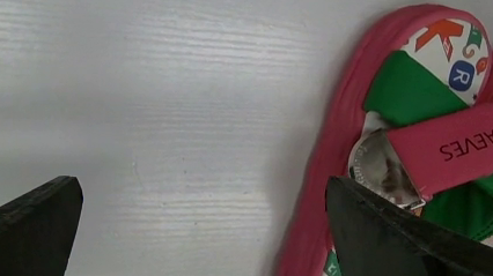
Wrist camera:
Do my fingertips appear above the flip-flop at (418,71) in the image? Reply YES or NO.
NO
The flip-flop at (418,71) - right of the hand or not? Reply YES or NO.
YES
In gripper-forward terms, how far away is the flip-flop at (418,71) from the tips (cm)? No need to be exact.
13 centimetres
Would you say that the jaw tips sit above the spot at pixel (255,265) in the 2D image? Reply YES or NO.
YES
